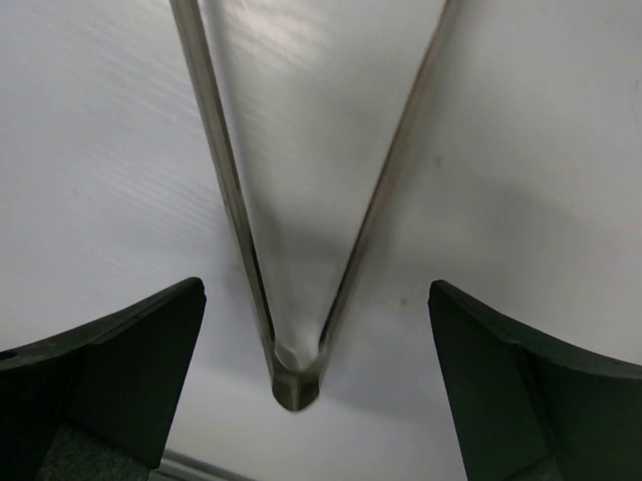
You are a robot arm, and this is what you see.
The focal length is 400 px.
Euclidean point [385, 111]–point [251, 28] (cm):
6
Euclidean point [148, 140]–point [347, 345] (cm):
12
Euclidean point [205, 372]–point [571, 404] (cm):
17
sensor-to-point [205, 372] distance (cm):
19
